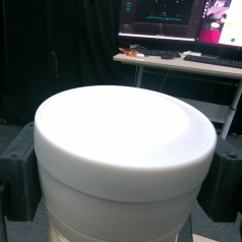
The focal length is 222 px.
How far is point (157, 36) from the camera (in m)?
1.60
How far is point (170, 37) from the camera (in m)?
1.58
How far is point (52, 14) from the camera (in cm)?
149.5
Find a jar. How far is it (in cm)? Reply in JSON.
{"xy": [124, 162], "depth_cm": 5.8}
